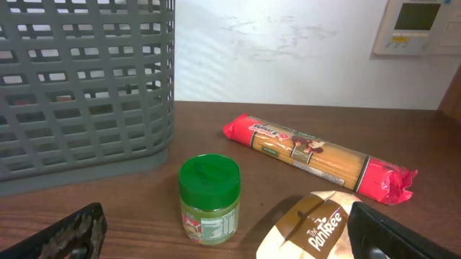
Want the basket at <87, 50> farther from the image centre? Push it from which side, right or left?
Right.
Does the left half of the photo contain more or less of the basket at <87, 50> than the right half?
More.
